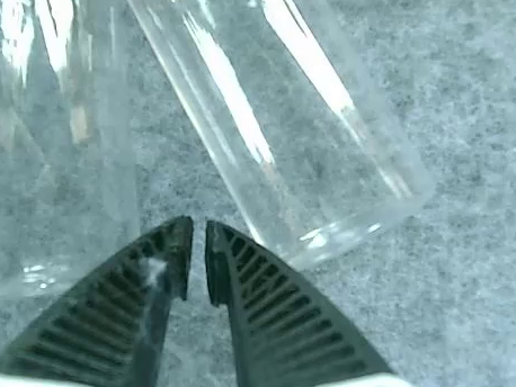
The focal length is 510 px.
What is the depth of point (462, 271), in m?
0.14
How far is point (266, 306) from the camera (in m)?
0.10
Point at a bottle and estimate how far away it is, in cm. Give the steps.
Location: (321, 170)
Endpoints: (175, 88), (326, 7)
Span in the image = √((326 - 175)² + (88 - 7)²) = 171 px
Physical span ≈ 4.9 cm
Distance from the camera = focal length × physical span / span in the image = 510 × 4.9 / 171 = 14.6 cm
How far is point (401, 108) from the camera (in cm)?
14.3
